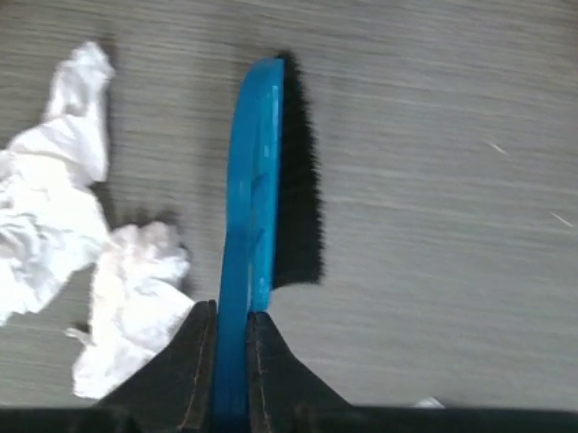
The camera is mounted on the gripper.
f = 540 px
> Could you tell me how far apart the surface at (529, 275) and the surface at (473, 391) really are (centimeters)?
6.7 centimetres
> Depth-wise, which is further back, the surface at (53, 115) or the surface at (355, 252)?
The surface at (355, 252)
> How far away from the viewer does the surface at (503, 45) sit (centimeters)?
22.6 centimetres
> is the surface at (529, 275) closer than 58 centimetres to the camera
Yes
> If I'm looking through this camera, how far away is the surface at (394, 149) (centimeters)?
23.6 centimetres
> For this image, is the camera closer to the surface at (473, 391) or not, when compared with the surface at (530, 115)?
No
